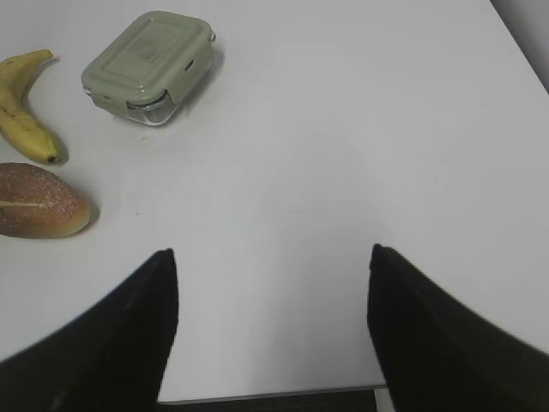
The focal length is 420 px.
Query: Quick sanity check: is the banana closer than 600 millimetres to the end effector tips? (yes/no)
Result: Yes.
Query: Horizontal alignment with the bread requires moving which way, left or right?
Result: Left.
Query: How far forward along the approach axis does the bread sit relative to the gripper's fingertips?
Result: Roughly 225 millimetres.
